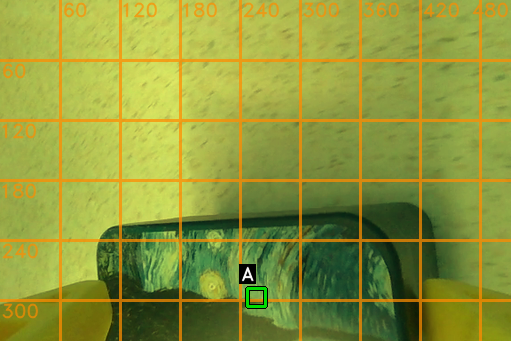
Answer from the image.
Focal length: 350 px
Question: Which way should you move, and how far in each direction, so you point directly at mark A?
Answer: 0.2 cm to the left and 1.1 cm down

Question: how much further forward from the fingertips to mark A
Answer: ~1.0 cm

